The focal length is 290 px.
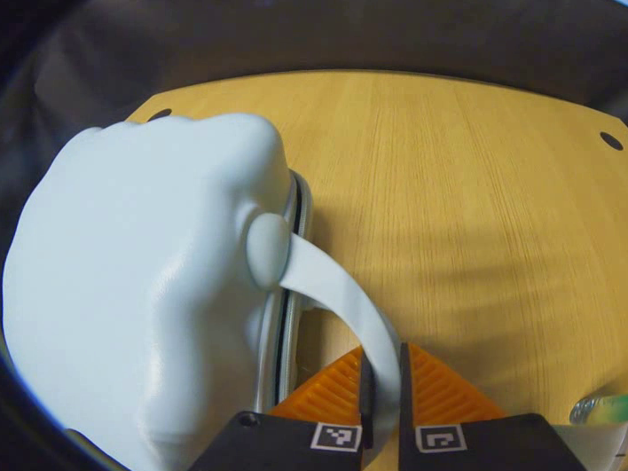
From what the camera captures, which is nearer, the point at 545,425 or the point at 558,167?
the point at 545,425

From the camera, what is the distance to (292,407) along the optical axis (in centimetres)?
8.8

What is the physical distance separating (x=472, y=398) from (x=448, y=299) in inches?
4.08

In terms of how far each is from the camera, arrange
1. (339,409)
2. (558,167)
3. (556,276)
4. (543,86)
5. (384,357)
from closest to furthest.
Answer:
(339,409) < (384,357) < (556,276) < (558,167) < (543,86)

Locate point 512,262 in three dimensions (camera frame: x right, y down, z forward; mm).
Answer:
(148, 24, 176)

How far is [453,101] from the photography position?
0.309 metres

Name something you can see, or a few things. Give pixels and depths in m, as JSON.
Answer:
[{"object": "wooden table", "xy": [499, 219], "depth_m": 0.197}]

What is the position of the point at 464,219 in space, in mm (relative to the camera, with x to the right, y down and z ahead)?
(119, -15, 203)

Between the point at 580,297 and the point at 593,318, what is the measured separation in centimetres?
2.6

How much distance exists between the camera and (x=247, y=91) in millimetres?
397

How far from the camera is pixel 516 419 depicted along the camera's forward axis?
2.06 inches

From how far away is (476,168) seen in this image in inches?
9.13

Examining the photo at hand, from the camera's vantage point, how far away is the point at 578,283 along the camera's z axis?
15.2 centimetres

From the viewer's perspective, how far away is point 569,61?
10.02 inches

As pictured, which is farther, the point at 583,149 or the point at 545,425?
the point at 583,149

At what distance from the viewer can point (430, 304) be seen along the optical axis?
0.569 feet

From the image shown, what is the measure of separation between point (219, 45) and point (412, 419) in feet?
2.053

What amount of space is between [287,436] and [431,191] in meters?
0.223
